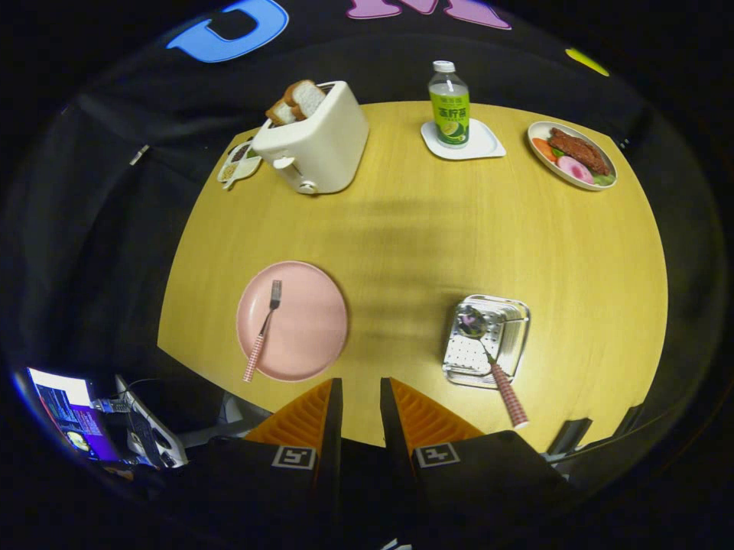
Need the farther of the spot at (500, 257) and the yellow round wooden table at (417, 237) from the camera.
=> the yellow round wooden table at (417, 237)
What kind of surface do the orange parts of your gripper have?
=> Ribbed, with parallel ridges.
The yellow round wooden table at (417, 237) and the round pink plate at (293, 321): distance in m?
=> about 0.240 m
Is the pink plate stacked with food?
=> No, it only holds a fork.
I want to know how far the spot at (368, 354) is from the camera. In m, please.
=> about 0.328 m
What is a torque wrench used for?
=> It tightens a bolt or nut to a specific torque.
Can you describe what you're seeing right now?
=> I see a yellowish wooden table with a toaster holding bread, a bottled drink on a white plate, a plate of food, a pink plate with a fork, and a metal tray with a ladle-like utensil, with my two gripper fingers at the bottom.
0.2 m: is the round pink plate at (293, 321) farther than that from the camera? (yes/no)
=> yes
